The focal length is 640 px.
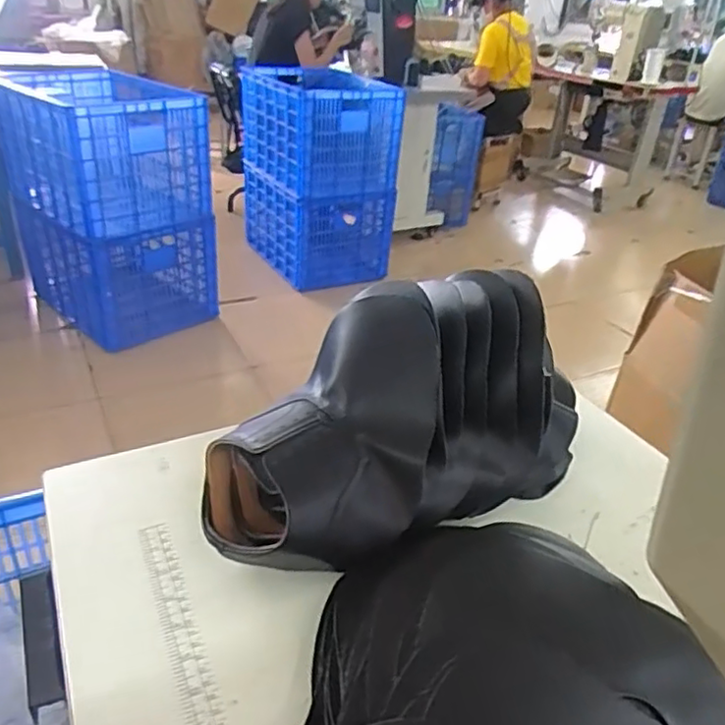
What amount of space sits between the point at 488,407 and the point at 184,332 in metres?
1.902

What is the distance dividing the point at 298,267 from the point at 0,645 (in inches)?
85.30

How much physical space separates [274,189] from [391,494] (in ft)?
7.949

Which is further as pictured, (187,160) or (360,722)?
(187,160)

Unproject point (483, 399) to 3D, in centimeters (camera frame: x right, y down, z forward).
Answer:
(9.2, 2.8, 48.1)

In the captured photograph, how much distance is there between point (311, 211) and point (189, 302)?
635 mm

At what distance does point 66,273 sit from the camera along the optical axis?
7.631 feet

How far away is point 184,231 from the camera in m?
2.197

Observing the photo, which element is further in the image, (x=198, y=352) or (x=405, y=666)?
(x=198, y=352)

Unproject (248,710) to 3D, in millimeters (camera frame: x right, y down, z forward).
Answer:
(-70, 212, 389)

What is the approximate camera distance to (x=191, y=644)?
424mm

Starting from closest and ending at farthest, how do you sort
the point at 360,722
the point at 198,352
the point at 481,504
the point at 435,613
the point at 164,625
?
the point at 360,722, the point at 435,613, the point at 164,625, the point at 481,504, the point at 198,352

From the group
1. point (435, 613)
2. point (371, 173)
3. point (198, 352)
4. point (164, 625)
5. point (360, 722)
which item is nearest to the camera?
point (360, 722)

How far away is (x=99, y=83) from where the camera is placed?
90.37 inches

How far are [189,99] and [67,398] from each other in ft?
3.201

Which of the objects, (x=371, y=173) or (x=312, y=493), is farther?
(x=371, y=173)

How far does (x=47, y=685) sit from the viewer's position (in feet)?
1.475

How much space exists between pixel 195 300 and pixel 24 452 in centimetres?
82.1

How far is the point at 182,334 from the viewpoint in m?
2.228

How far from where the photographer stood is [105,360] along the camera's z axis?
210.5 cm

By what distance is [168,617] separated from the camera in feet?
1.447

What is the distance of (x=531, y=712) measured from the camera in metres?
0.323

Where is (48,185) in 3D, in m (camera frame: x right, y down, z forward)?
(-1.019, -0.575, 2.068)
